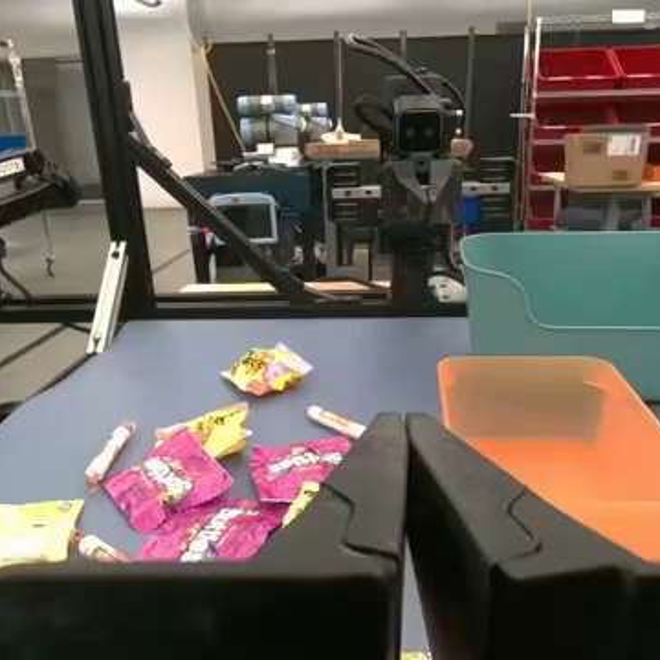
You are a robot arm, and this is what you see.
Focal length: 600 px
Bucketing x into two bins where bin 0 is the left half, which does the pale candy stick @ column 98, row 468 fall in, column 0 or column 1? column 0
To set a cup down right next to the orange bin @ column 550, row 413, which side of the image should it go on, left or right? right
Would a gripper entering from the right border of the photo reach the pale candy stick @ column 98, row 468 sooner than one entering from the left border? no
